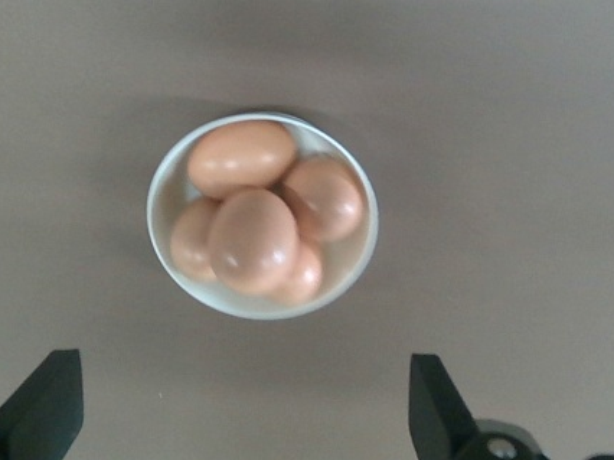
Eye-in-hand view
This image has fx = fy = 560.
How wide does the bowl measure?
12.1 cm
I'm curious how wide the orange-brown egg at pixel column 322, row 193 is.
3.5 cm
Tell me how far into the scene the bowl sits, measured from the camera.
30.2 cm
